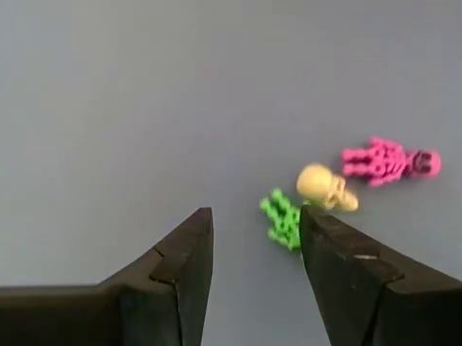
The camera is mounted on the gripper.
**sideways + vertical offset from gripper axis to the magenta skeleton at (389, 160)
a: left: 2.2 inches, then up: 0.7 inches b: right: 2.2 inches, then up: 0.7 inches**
b

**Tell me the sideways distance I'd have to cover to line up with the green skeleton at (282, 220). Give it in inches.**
Right: 0.6 inches

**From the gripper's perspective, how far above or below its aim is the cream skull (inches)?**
Up: 0.3 inches

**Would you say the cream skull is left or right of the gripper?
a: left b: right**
b

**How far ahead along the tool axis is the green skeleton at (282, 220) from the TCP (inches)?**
0.8 inches

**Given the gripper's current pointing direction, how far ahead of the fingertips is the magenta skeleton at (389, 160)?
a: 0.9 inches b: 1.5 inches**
a

